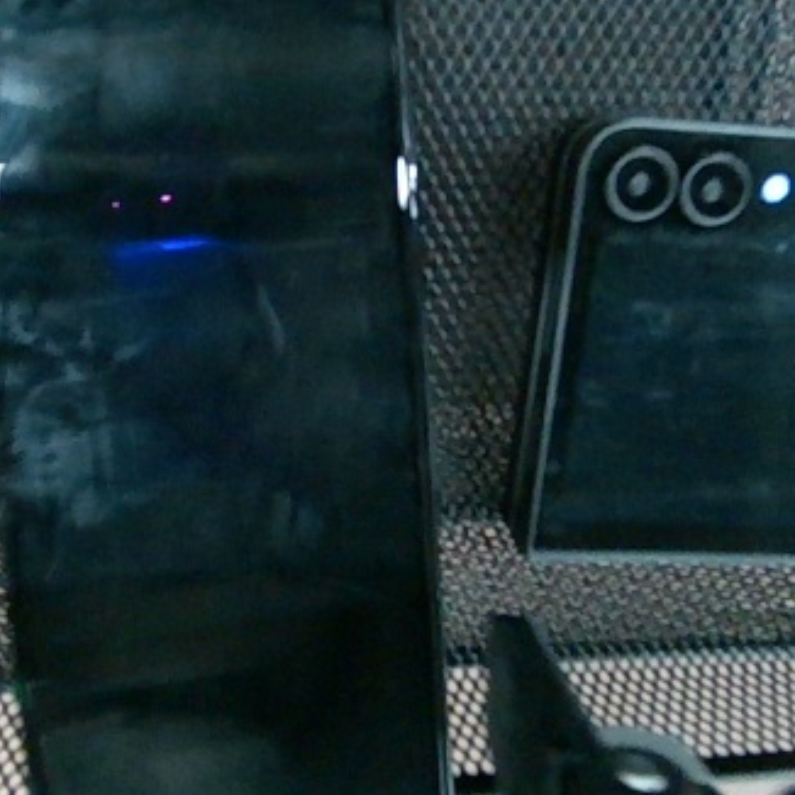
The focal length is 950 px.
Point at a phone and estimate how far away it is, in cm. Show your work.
Pixel: (745, 281)
Endpoints: (707, 557), (771, 131)
Apparent size = √((771 - 707)² + (557 - 131)²) = 431 px
Actual size ≈ 8.2 cm
Distance = focal length × actual size / apparent size = 950 × 8.2 / 431 = 18.1 cm
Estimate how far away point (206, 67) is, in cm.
15.3
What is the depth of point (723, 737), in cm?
18.9
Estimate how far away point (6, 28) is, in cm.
15.0
